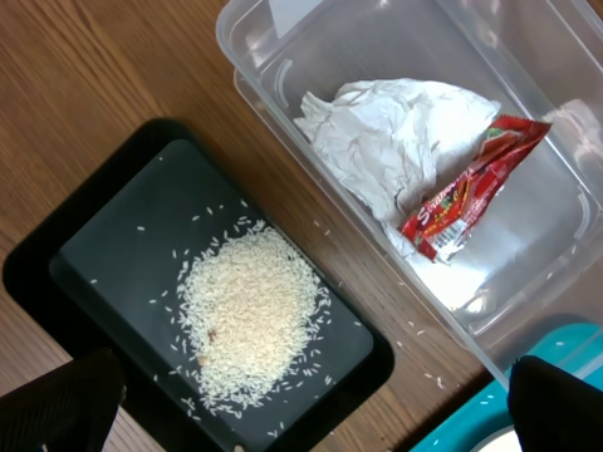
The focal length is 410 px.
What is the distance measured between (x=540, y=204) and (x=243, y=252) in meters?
0.26

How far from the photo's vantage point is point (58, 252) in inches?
13.82

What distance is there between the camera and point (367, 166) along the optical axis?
0.31m

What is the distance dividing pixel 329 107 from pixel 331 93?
0.223 ft

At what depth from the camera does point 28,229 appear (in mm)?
353

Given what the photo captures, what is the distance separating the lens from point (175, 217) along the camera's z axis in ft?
1.14

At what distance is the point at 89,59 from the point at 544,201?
15.90 inches

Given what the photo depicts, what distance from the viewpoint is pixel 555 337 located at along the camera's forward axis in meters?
0.35

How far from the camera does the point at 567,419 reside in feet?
0.24

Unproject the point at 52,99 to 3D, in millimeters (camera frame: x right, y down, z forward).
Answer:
(-209, -106, 348)

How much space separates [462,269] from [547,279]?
0.08m

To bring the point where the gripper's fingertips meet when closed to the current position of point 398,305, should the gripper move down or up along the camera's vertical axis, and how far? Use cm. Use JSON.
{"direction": "down", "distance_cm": 3.6}

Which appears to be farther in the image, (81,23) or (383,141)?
(81,23)

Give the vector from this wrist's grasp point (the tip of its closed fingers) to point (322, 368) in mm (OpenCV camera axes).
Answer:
(15, 90, 259)

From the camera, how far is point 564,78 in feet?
0.99

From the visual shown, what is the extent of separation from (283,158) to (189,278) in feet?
0.42

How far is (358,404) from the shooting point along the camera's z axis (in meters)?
0.34

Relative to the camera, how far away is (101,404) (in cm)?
8.9

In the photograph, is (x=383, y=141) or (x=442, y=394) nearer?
(x=383, y=141)

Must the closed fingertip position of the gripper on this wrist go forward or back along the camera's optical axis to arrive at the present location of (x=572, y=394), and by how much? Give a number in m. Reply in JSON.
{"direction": "back", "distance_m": 0.023}

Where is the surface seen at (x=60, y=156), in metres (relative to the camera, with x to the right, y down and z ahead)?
(-0.203, -0.059, 0.350)

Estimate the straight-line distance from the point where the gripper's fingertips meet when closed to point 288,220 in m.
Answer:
0.26

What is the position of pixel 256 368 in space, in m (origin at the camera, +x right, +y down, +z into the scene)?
(-0.038, 0.123, 0.352)

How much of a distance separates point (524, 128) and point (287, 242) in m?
0.21
